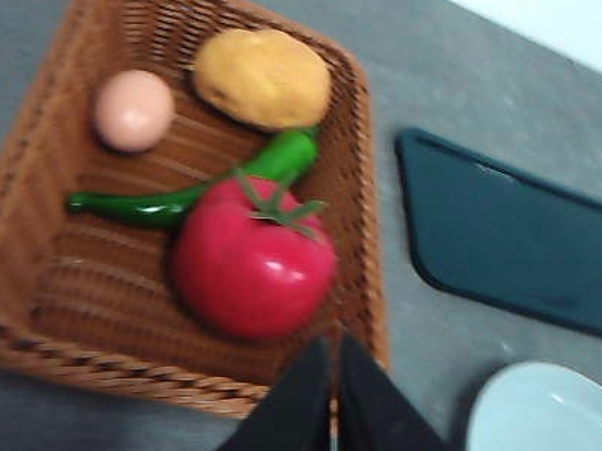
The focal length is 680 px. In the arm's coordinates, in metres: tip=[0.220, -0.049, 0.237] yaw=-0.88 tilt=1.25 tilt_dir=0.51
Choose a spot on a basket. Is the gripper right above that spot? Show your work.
Basket: at (23, 284)
Spot straight below the gripper: below the image
Gap right in the image ~ -0.064 m
Gap up in the image ~ 0.131 m
Image right, in the arm's axes = (cos(yaw), sin(yaw)) = (cos(-0.88), sin(-0.88)) = (0.637, -0.771)
Image up, in the arm's axes = (-sin(yaw), cos(yaw)) = (0.771, 0.637)
Move = gap right * image right + gap up * image up = -0.064 * (0.637, -0.771) + 0.131 * (0.771, 0.637) = (0.060, 0.133) m
Goal = tip + move = (0.220, -0.049) + (0.060, 0.133) = (0.280, 0.084) m
Distance to move = sqrt(0.060**2 + 0.133**2) = 0.146 m
Lined up (within 0.02 m)? 0.146 >= 0.02, so no
